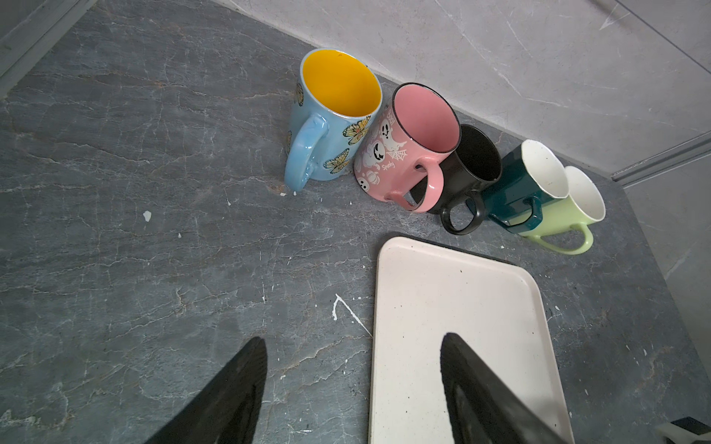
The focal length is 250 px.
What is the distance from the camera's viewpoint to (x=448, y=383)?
0.289 ft

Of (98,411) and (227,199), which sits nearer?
(98,411)

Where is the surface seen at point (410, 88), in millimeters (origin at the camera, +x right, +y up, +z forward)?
(62, 127, 276)

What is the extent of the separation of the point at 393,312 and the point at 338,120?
0.206m

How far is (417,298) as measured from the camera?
30.8 centimetres

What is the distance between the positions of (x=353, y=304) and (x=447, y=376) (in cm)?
19.9

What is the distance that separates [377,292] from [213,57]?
1.183 feet

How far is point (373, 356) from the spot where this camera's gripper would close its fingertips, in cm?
18.6

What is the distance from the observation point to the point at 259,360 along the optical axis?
0.284ft

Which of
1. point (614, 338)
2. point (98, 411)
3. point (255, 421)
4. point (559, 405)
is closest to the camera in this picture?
point (255, 421)

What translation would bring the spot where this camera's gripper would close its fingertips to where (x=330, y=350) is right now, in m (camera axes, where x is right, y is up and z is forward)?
(-0.024, -0.083, 0.159)

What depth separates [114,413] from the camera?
7.26 inches

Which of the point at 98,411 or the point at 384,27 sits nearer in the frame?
the point at 98,411

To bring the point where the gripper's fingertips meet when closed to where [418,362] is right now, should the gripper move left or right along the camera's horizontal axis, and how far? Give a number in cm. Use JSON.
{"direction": "right", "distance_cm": 7.2}

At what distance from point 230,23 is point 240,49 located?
48mm

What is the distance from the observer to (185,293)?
22.8 cm

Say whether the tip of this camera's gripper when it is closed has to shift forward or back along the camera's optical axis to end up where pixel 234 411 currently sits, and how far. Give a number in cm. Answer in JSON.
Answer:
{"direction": "back", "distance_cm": 2.5}

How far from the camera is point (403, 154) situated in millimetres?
259

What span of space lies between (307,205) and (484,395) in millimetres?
262

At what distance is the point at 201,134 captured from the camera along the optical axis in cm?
29.0

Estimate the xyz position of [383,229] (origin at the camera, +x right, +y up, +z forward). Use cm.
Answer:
(3.7, -2.3, 33.2)

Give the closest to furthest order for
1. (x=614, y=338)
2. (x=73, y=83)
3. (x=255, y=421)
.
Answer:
(x=255, y=421)
(x=73, y=83)
(x=614, y=338)

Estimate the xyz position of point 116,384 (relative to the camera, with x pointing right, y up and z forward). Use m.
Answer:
(-0.183, -0.125, 0.190)

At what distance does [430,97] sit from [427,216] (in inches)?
6.11

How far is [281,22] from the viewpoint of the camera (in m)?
0.424

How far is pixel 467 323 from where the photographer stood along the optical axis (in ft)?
1.052

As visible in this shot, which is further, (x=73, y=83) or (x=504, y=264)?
(x=504, y=264)
